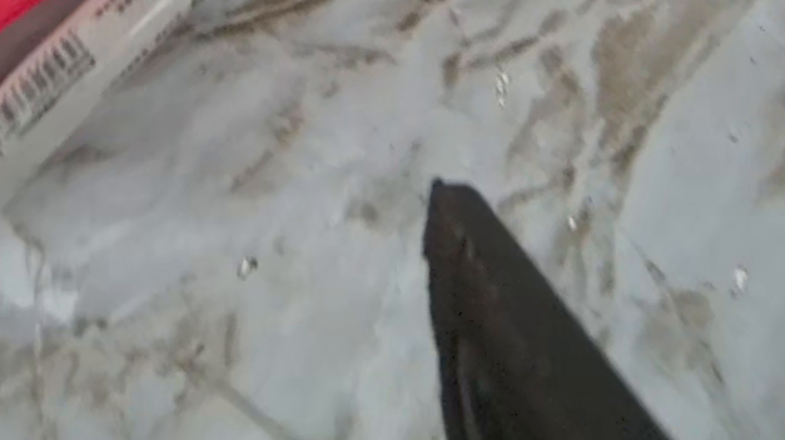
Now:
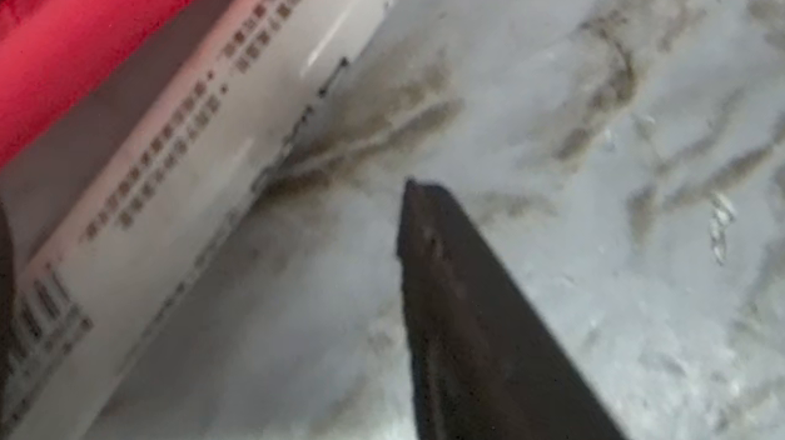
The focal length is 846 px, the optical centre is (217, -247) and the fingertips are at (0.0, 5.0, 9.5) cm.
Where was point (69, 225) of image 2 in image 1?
[85, 8]
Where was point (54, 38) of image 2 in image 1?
out of view
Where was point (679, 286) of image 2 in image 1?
[475, 119]
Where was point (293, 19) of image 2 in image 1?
out of view
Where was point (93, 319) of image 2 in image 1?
[96, 61]
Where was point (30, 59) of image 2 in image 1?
out of view
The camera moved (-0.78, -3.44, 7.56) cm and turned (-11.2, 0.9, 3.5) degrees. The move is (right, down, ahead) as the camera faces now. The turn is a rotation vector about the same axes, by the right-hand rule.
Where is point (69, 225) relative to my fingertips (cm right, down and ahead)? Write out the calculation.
In image 1: (85, 8)
Lens distortion: small
With the camera's turn undone = (85, 8) rotated by (11.2, -0.9, -3.5) degrees = (87, -156)
Parallax in y = -156 - 225 = -381 px
Pixels from centre = -156 - (-247) = 91 px
Depth = (focal length * move down - pixels from centre * move ahead) / parallax = (846 * (-3.44) - 91 * 7.56) / (-381) = (-2910.24 - 687.96) / (-381) = -3598.2 / (-381) = 9.4 cm
Right of the camera ~ -1.6 cm
Down from the camera ~ 4.9 cm
From the fingertips = (right, down, depth) - fingertips = (-1.6, 4.9, 9.4) - (0.0, 5.0, 9.5) = (-1.6, -0.1, -0.1) cm
Is that point where the fingertips would close? yes
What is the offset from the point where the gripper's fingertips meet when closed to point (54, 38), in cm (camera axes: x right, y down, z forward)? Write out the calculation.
In image 1: out of view, so can't triangulate
Depth ~ 9.9 cm
Right of the camera ~ -1.9 cm
Down from the camera ~ 3.1 cm
From the fingertips = (right, down, depth) - fingertips = (-1.9, 3.1, 9.9) - (0.0, 5.0, 9.5) = (-1.9, -1.9, 0.4) cm
Is that point where the fingertips would close? maybe
